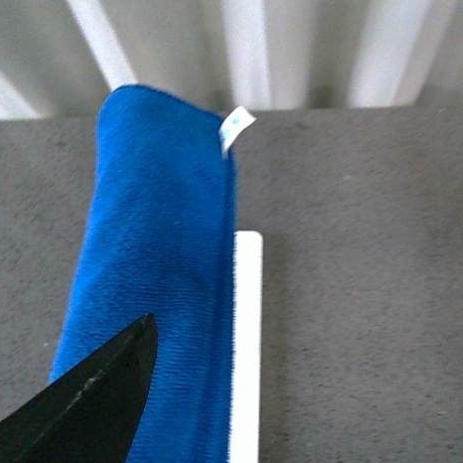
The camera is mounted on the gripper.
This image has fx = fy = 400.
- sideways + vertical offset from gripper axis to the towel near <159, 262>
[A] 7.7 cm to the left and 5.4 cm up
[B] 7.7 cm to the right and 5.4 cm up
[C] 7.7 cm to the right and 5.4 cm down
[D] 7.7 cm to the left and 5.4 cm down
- D
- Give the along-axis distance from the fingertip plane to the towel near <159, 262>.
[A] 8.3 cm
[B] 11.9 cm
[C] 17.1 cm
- B
